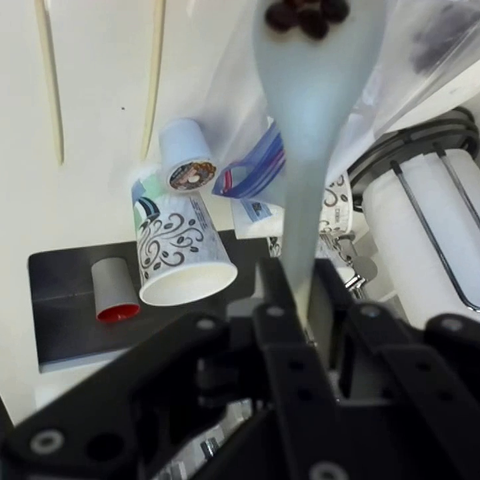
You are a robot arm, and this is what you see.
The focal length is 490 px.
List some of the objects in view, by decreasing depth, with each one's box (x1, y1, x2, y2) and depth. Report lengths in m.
- small red-lined cup: [91, 257, 140, 323]; 0.941 m
- patterned paper cup: [319, 175, 353, 234]; 0.476 m
- patterned paper cup: [132, 175, 237, 306]; 0.398 m
- coffee bean: [297, 9, 329, 40]; 0.153 m

